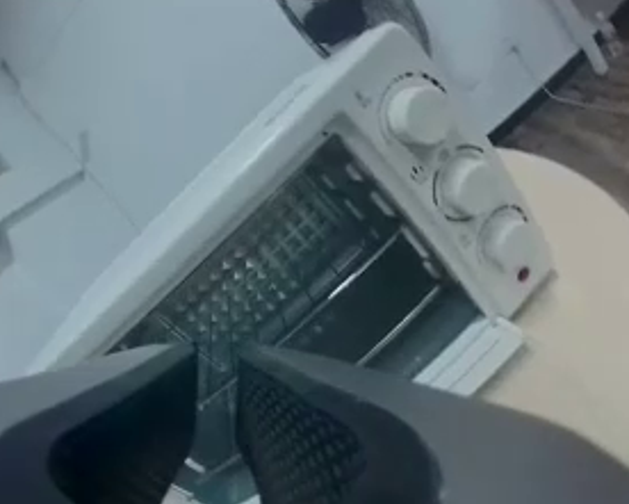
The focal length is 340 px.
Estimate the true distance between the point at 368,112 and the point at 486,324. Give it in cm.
21.1 cm
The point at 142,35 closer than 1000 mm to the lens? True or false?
false
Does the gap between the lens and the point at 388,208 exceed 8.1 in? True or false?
true
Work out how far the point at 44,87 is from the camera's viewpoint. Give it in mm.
1426 mm
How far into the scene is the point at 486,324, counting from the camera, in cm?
30.4 cm
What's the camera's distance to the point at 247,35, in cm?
138.1 cm
